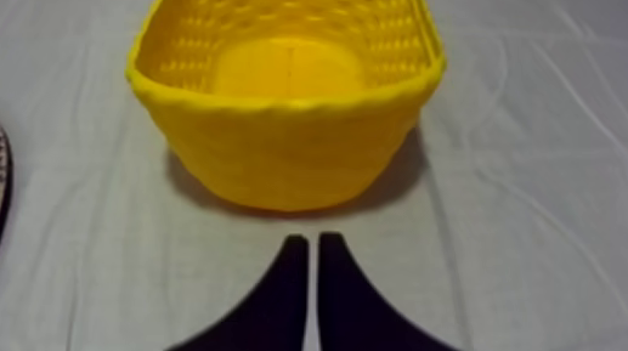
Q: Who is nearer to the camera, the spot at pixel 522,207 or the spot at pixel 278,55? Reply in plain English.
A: In this photo, of the spot at pixel 522,207 and the spot at pixel 278,55, the one closer to the camera is the spot at pixel 522,207.
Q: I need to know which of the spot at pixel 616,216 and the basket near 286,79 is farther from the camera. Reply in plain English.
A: Of the spot at pixel 616,216 and the basket near 286,79, the one farther from the camera is the basket near 286,79.
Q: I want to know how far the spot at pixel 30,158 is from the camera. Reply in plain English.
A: From where the picture was taken, the spot at pixel 30,158 is about 330 mm away.
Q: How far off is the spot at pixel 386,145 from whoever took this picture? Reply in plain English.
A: The distance between the camera and the spot at pixel 386,145 comes out to 258 mm.
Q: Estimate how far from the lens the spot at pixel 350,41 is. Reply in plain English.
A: From where the picture was taken, the spot at pixel 350,41 is about 402 mm away.
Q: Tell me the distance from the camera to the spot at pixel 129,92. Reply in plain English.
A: The distance from the camera to the spot at pixel 129,92 is 377 mm.
